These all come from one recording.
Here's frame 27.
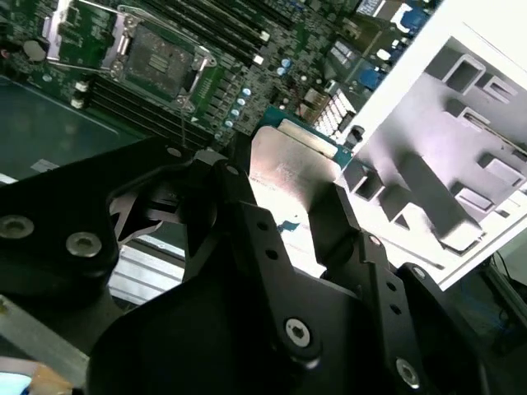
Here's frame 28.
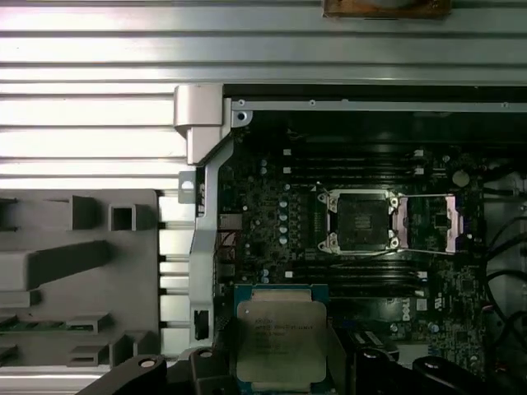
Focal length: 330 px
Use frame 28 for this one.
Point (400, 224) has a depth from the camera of 36.6 centimetres.
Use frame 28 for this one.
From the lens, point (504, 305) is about 38.5 centimetres away.
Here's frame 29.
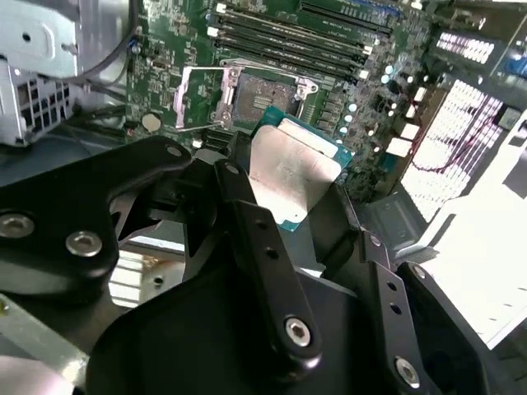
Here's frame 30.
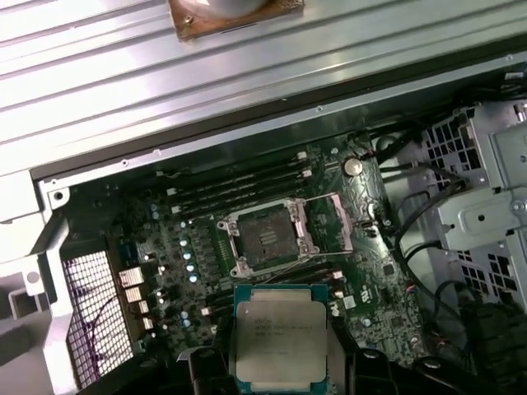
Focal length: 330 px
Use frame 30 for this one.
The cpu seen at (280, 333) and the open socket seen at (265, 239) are 21.5 centimetres apart.
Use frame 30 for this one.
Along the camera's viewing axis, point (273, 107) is 22.0 centimetres out.
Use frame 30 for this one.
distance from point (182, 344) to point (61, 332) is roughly 16.8 centimetres
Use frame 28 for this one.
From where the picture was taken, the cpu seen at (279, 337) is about 15.2 centimetres away.
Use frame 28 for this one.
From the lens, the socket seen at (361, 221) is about 37.4 centimetres away.
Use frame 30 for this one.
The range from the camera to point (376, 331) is 36.5 centimetres.
